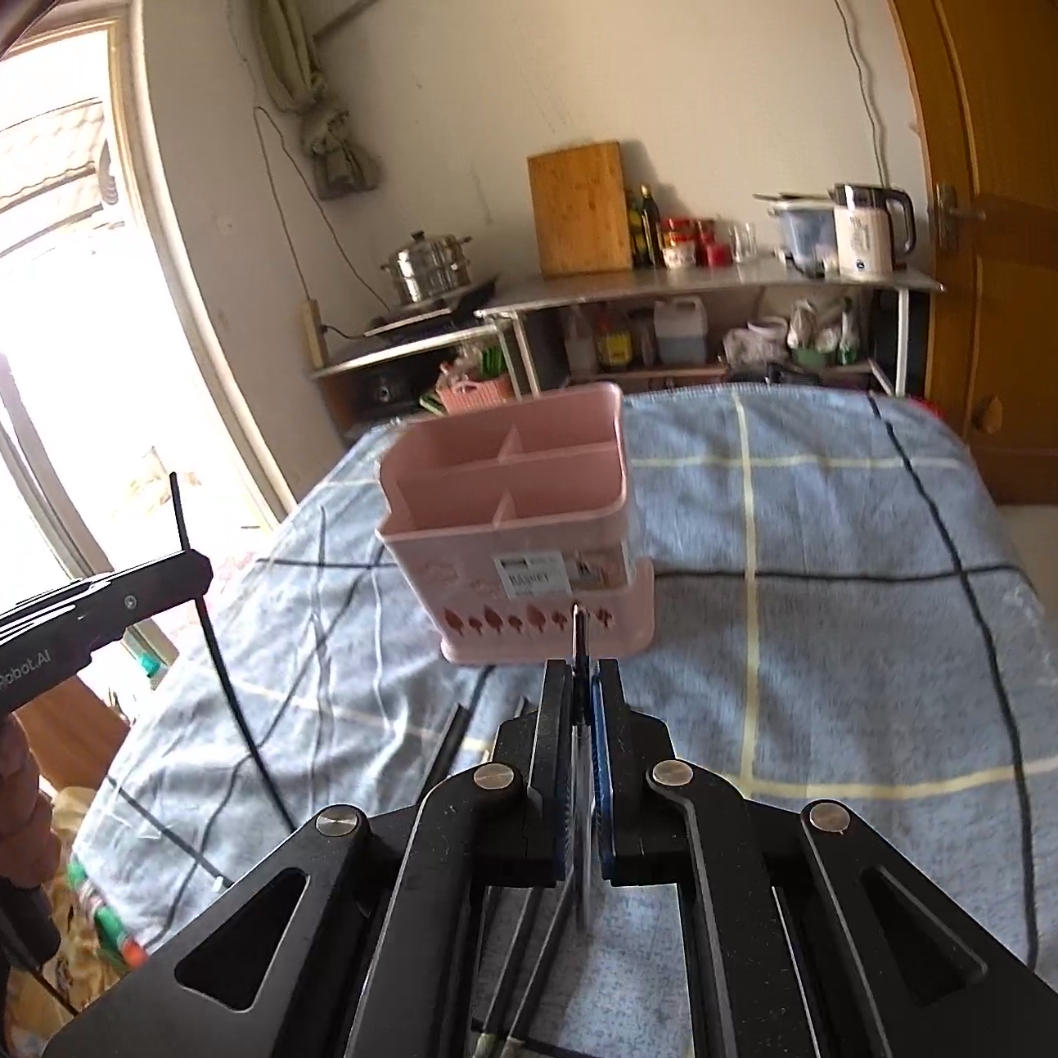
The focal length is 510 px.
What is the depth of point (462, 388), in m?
1.37
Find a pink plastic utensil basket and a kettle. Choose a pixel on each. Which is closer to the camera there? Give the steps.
Pink plastic utensil basket: at (507, 526), depth ≈ 25.8 cm
Kettle: at (871, 249), depth ≈ 85.3 cm
Depths: 25.8 < 85.3
Answer: pink plastic utensil basket
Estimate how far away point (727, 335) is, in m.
1.41
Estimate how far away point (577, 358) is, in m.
1.55
